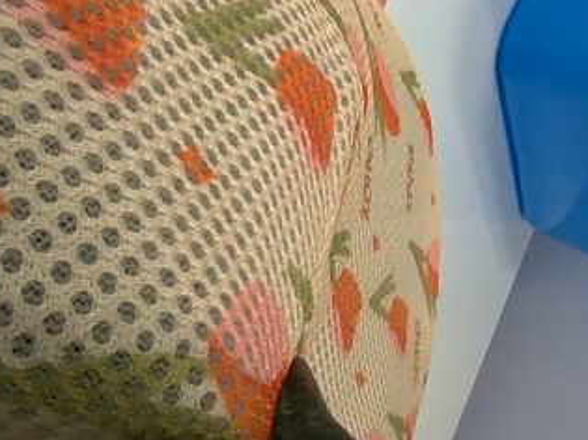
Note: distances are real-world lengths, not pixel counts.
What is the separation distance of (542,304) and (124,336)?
0.671 m

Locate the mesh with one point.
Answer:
(21,150)

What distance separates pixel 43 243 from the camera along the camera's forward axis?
8.8cm

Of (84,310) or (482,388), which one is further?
(482,388)

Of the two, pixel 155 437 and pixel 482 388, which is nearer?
pixel 155 437

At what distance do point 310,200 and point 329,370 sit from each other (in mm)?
52

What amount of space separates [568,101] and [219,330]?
0.371 m

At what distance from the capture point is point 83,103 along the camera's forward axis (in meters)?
0.096

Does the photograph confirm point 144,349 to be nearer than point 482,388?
Yes

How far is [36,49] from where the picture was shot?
92mm

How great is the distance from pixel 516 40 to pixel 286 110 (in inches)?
13.17

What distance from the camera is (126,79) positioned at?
10.2cm

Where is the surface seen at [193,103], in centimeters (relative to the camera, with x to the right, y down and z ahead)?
(-1.5, -1.7, 11.2)

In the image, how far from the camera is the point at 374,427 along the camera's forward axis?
0.195 meters

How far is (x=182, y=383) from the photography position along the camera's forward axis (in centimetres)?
9.3

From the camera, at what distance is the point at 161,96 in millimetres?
107

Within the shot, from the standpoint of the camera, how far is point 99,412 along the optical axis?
0.293 ft

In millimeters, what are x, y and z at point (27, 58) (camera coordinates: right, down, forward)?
(-33, -20, 91)
